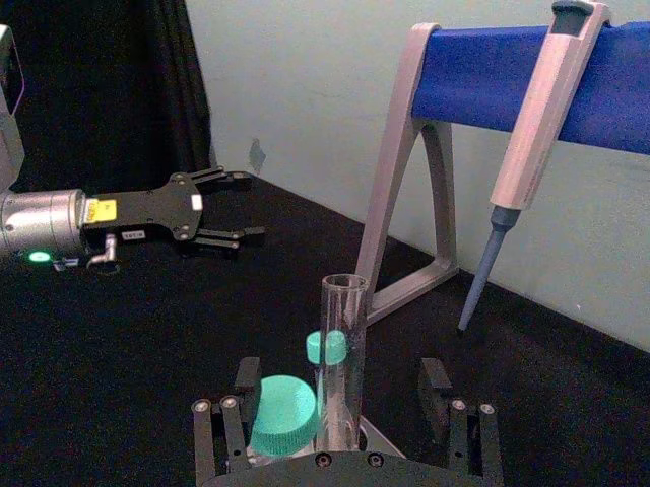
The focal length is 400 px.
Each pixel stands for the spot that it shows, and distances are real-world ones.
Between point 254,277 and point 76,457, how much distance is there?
0.252m

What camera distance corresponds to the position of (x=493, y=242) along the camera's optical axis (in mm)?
271

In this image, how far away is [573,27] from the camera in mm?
215

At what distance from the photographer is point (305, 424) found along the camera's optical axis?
0.549 ft

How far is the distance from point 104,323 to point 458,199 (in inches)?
16.40

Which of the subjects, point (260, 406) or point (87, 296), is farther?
point (87, 296)

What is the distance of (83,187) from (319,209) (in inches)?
21.81

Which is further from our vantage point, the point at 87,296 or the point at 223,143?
the point at 223,143

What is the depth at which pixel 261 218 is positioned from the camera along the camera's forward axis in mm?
644

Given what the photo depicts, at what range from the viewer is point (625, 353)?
35.7cm

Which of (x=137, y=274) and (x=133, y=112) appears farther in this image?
(x=133, y=112)

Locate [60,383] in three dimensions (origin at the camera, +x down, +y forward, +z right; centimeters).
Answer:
(12.1, 34.4, -22.7)

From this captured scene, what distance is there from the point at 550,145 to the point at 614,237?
0.179 meters

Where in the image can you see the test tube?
(343, 356)

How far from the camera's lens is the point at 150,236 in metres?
0.345

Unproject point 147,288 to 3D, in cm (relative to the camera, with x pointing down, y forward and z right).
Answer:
(5.3, 47.1, -20.7)

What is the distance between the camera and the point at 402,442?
29.1 cm

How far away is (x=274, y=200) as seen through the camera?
708 mm
